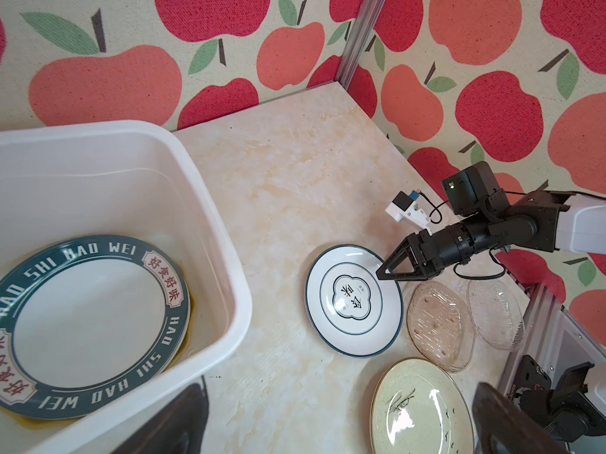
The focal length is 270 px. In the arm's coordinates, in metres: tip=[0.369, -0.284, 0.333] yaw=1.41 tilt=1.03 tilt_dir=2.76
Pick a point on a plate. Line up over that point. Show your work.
Plate: pixel (354, 304)
Spot straight below the gripper: (251, 406)
Offset right in the image ≈ 0.148 m
Offset up in the image ≈ 0.141 m
Image right, in the arm's axes = (cos(yaw), sin(yaw)) = (cos(1.41), sin(1.41)) = (0.160, 0.987)
Image up, in the arm's axes = (-sin(yaw), cos(yaw)) = (-0.987, 0.160)
Move = offset right × image right + offset up × image up = 0.148 × (0.160, 0.987) + 0.141 × (-0.987, 0.160) = (-0.115, 0.169) m
New position = tip + move = (0.369, -0.284) + (-0.115, 0.169) = (0.254, -0.115) m
Distance to move = √((-0.115)² + 0.169²) = 0.204 m
Lined up already (within 0.02 m)? 0.204 ≥ 0.02, so no
